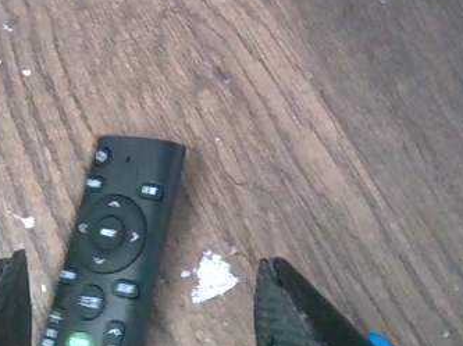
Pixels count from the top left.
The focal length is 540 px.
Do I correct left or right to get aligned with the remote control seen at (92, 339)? Left.
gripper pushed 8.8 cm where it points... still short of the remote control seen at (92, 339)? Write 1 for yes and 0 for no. 0
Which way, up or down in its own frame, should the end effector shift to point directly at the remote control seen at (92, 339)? Down.
